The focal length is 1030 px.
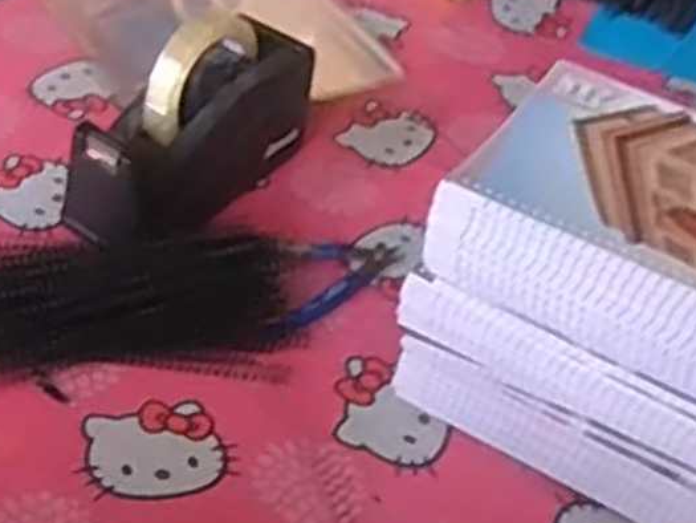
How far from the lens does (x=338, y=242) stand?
2.537 ft

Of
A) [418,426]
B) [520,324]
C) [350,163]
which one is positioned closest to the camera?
[520,324]

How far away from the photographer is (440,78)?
96.4 cm

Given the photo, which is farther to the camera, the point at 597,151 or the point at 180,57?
the point at 180,57

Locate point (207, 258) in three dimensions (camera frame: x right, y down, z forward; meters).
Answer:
(-0.094, -0.002, 0.689)

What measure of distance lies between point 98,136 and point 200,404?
0.640 ft

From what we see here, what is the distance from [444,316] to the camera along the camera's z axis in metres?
0.603

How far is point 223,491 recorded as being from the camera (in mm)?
594

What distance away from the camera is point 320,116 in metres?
0.875

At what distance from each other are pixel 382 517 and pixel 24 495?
0.686 ft

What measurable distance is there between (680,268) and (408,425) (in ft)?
0.650

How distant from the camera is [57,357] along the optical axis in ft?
2.095

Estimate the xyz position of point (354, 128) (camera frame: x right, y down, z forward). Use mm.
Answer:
(3, -108, 878)

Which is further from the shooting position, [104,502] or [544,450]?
[544,450]

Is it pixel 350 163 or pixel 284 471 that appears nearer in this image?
pixel 284 471

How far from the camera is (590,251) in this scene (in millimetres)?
541

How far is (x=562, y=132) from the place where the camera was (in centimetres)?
59.8

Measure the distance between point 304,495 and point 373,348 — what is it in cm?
13.1

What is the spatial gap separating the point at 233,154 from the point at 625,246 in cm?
31.4

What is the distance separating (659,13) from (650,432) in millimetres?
611

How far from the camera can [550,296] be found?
0.562 meters

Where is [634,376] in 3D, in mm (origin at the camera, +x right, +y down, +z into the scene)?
(143, 60, 559)

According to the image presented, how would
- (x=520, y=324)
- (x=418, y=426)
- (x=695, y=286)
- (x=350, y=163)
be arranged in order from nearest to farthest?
(x=695, y=286) → (x=520, y=324) → (x=418, y=426) → (x=350, y=163)
